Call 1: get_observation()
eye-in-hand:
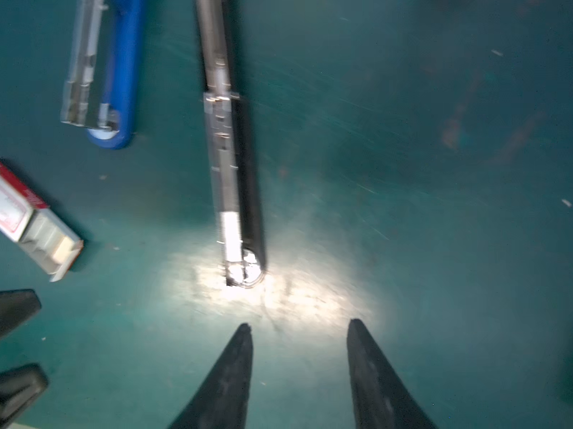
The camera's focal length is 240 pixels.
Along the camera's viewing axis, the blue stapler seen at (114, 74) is 20.1cm out.
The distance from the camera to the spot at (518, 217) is 18.3cm.
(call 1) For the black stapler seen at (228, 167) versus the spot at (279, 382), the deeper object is the spot at (279, 382).
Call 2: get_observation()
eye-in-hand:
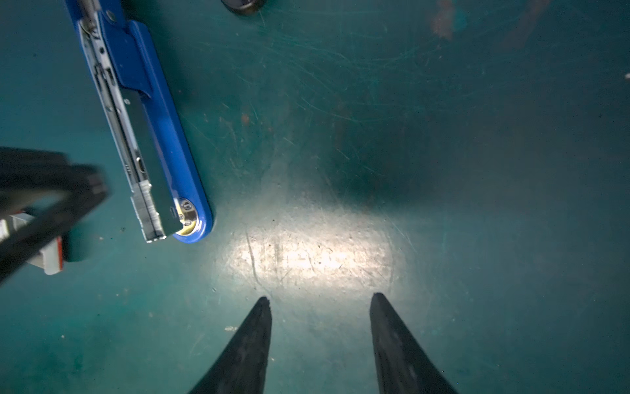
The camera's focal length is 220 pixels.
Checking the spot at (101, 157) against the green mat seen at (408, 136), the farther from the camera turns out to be the spot at (101, 157).
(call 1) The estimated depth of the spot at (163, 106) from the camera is 20.9cm.
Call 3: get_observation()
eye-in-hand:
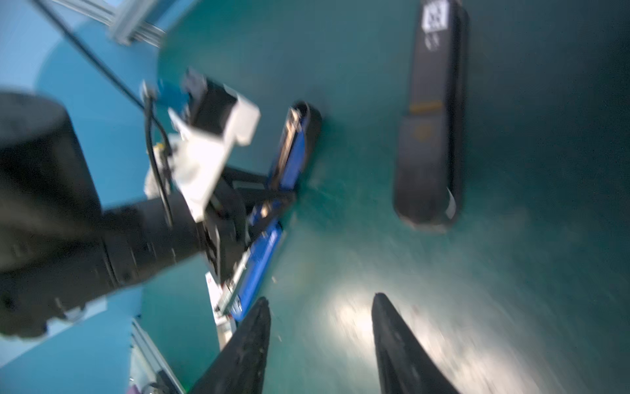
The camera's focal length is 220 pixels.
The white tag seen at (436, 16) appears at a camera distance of 14.0cm.
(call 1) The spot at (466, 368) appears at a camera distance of 20.8cm.
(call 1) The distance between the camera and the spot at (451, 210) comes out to 18.9cm.
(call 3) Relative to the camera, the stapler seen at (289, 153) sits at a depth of 22.7cm.
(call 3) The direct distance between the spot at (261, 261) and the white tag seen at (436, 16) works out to 27.1cm.
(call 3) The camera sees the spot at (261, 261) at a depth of 27.0cm.
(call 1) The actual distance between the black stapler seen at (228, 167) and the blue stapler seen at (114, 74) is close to 12.6cm.
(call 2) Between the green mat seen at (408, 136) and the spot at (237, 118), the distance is 11.7cm.
